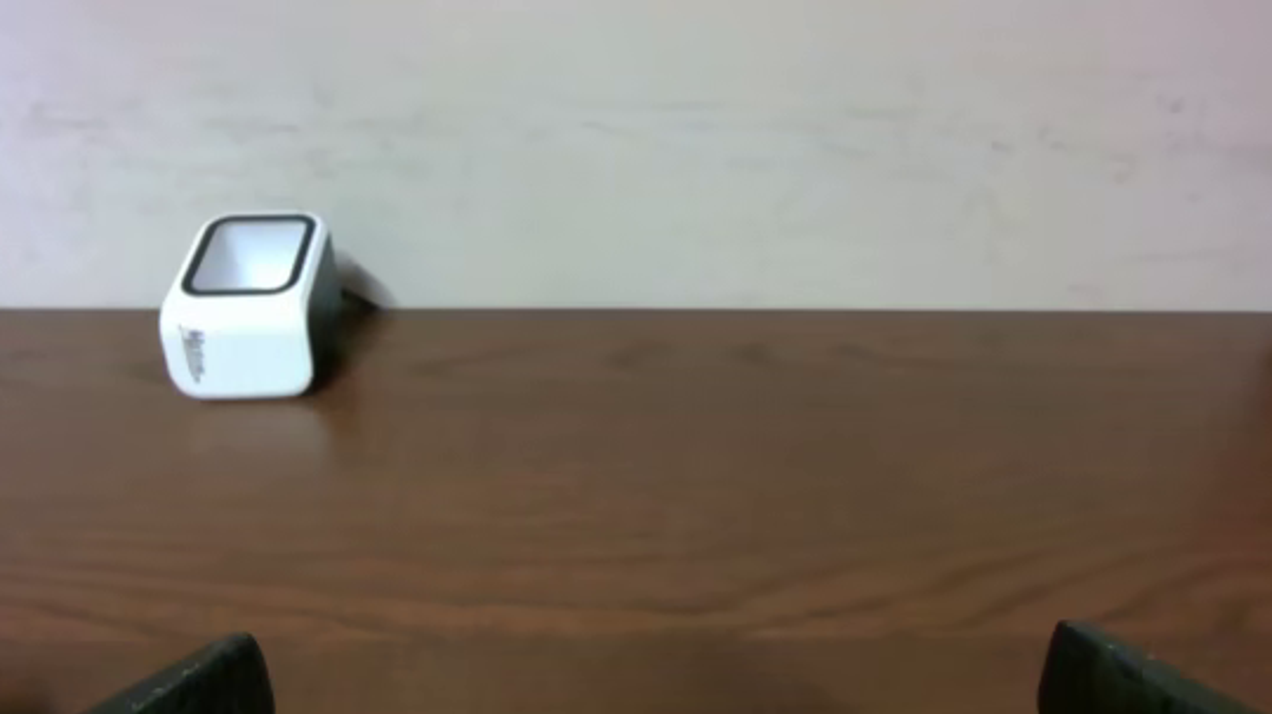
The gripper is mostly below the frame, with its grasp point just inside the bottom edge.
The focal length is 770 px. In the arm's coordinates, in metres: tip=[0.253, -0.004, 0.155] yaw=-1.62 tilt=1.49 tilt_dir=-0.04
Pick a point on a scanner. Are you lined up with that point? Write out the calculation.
Scanner: at (253, 307)
Going straight down, the gripper lands: below the picture
Offset right in the picture ≈ -0.239 m
Offset up in the picture ≈ 0.361 m
Picture right, in the arm's axes = (cos(yaw), sin(yaw)) = (cos(-1.62), sin(-1.62)) = (-0.049, -0.999)
Picture up, in the arm's axes = (-sin(yaw), cos(yaw)) = (0.999, -0.049)
Move = offset right * picture right + offset up * picture up = -0.239 * (-0.049, -0.999) + 0.361 * (0.999, -0.049) = (0.372, 0.221) m
New position = tip + move = (0.253, -0.004) + (0.372, 0.221) = (0.625, 0.217) m
Length of the move = sqrt(0.372^2 + 0.221^2) = 0.433 m
Lined up (within 0.02 m)? 0.433 >= 0.02, so no
